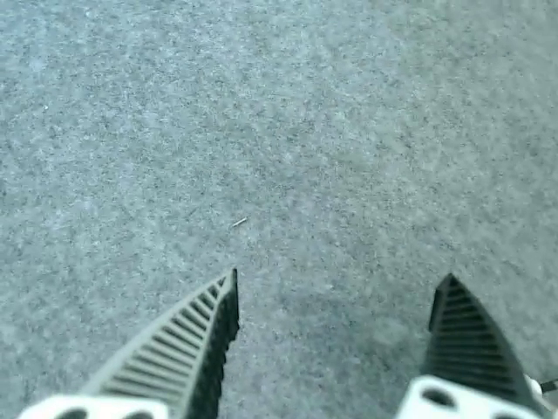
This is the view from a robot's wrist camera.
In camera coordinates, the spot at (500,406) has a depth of 71 millimeters.
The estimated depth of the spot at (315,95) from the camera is 260 millimeters.
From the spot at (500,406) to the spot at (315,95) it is 220 millimeters.
